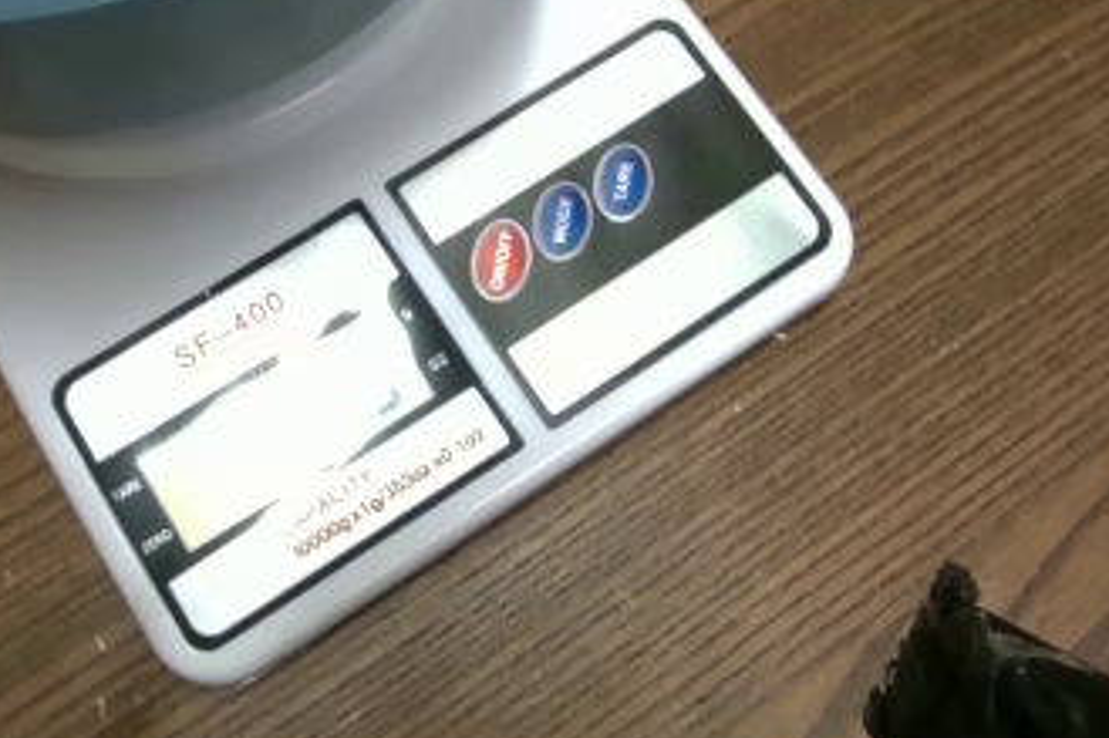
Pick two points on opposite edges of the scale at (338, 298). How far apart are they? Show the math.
Real size ~ 15.0 cm
Edges: (20, 403), (698, 22)
Size in the image = sqrt((698 - 20)**2 + (403 - 22)**2) = 778 px
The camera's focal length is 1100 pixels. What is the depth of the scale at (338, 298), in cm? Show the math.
Depth = focal length * real size / size in the image = 1100 * 15.0 / 778 = 21.2 cm
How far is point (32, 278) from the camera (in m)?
0.207
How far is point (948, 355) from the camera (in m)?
0.214
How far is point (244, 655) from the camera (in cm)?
18.7
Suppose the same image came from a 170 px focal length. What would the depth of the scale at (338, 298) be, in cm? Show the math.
Depth = focal length * real size / size in the image = 170 * 15.0 / 778 = 3.3 cm
